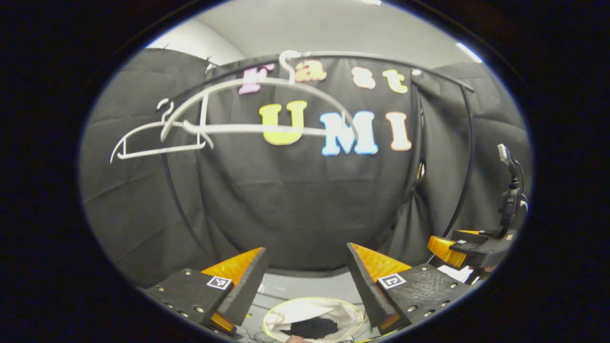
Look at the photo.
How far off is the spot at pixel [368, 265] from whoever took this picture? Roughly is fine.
About 3 in.
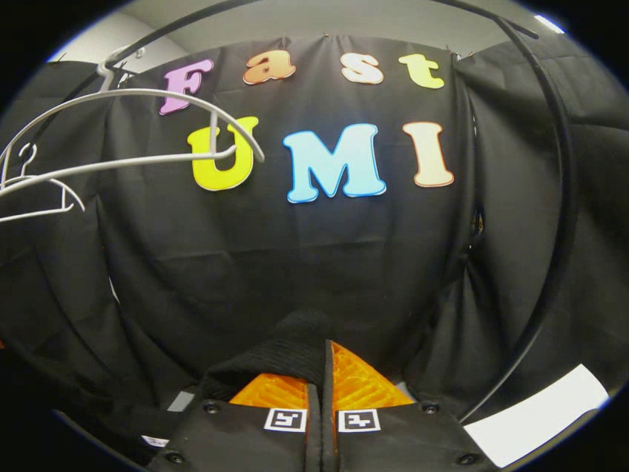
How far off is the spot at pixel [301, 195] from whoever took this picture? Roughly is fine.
About 32 in.
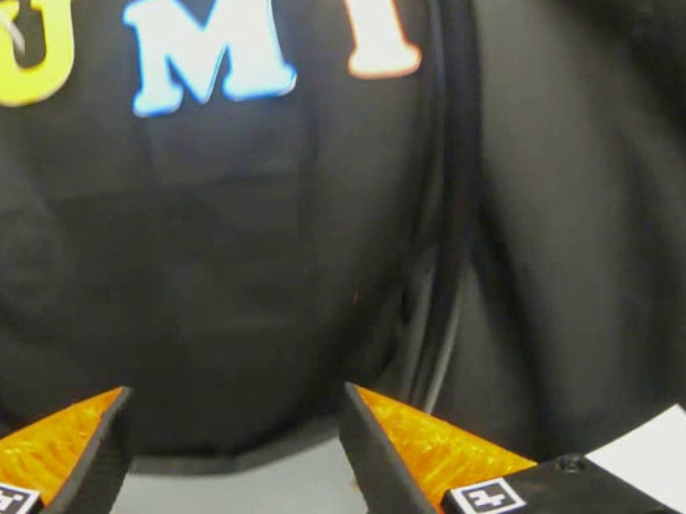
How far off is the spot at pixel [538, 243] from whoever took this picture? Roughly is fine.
About 30 in.
